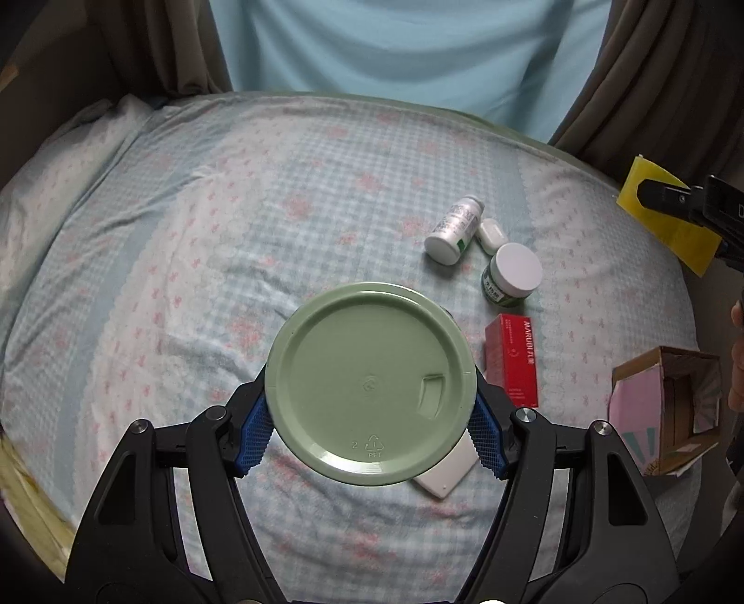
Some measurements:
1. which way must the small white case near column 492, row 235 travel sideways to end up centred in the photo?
Left.
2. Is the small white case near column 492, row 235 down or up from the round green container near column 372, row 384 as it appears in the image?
Up.
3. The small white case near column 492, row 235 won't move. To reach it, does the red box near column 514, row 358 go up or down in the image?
Up.
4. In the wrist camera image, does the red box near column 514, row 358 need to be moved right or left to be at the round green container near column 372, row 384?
Left.
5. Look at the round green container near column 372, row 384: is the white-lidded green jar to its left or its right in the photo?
Right.
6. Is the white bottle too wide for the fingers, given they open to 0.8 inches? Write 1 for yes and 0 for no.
1
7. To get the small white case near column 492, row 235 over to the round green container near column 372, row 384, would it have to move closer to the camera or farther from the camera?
Closer.
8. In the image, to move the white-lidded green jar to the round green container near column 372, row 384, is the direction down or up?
Down.
